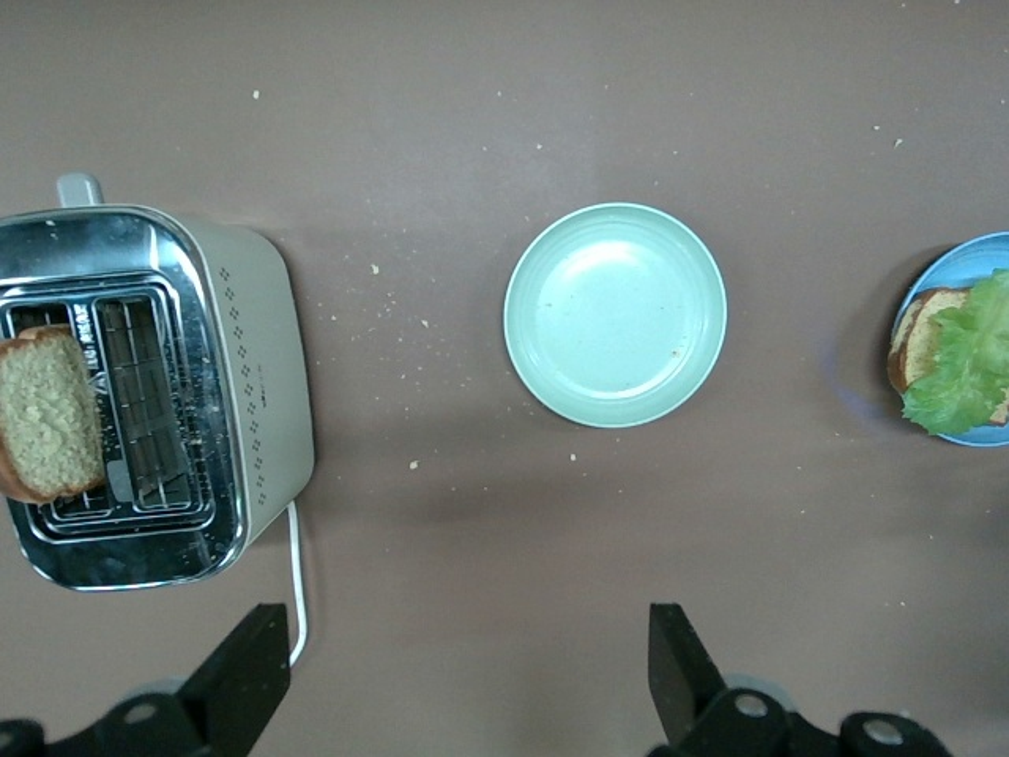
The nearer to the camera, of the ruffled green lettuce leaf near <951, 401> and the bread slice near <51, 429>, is the bread slice.
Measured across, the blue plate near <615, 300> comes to 197mm.
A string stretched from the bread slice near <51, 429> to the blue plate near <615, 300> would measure 432mm.
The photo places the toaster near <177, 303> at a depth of 371mm.
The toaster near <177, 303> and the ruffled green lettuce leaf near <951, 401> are 604mm apart.
